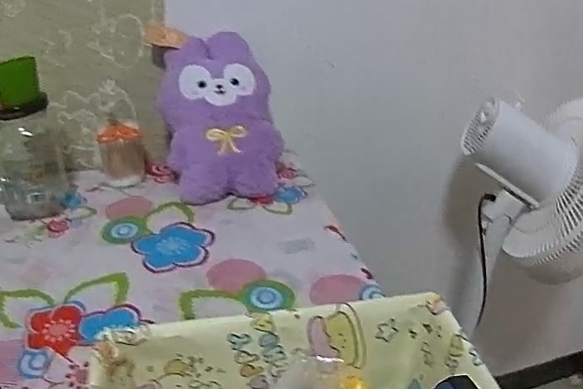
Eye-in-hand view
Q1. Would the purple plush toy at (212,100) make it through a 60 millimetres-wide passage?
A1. No.

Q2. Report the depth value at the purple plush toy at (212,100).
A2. Close to 0.607 metres.

